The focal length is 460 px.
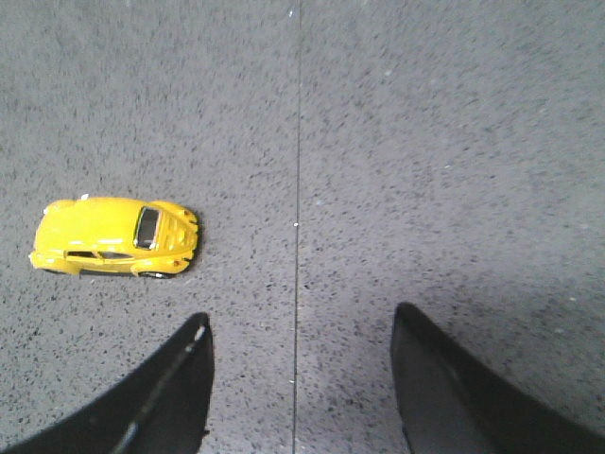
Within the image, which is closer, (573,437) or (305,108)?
(573,437)

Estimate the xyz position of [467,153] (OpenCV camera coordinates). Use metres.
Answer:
(0.106, -0.039, 0.296)

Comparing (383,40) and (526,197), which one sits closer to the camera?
(526,197)

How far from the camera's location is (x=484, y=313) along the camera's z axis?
0.835ft

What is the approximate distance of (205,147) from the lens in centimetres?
33.3

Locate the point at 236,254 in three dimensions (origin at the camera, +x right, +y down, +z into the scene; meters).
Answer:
(-0.040, 0.025, 0.295)

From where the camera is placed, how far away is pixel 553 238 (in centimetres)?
26.5

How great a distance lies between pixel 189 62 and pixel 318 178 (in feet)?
0.50

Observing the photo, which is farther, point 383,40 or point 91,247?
point 383,40

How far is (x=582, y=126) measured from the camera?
290mm

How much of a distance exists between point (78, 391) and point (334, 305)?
0.16 m

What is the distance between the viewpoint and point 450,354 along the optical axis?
0.09 m

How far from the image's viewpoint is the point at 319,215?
29.5cm

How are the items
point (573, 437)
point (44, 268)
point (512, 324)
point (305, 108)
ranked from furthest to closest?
1. point (305, 108)
2. point (44, 268)
3. point (512, 324)
4. point (573, 437)

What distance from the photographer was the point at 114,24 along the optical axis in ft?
1.33

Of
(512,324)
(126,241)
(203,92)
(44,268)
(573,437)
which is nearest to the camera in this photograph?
(573,437)

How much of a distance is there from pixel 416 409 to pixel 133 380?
0.184ft

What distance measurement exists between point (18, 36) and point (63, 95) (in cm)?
9.8

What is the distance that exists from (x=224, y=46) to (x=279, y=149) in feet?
0.37

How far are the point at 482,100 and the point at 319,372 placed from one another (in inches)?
8.01

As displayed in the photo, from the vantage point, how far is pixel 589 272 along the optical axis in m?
0.25

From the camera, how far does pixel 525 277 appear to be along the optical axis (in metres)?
0.26

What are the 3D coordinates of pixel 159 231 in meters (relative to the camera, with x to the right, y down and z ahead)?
(-0.084, 0.009, 0.279)
